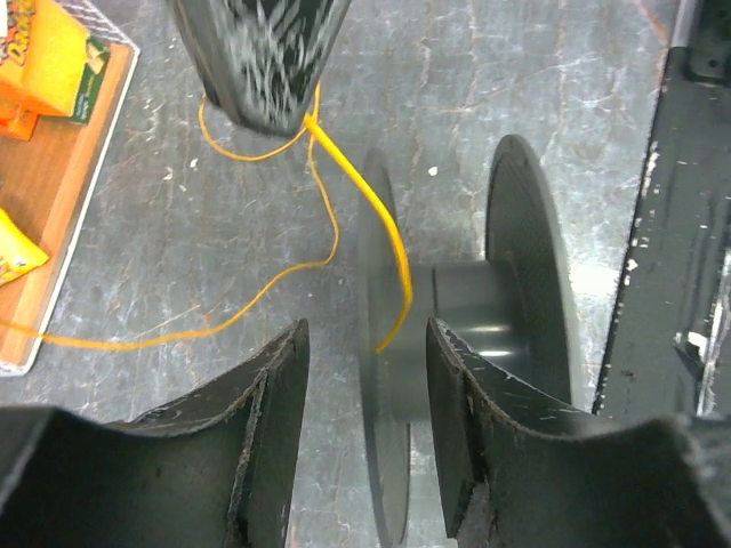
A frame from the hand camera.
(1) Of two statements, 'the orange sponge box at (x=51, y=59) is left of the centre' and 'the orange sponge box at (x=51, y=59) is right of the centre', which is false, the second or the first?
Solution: The second.
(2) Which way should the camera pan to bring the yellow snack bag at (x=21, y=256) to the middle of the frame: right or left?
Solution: Left.
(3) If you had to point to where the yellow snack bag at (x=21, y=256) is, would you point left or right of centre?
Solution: Left.
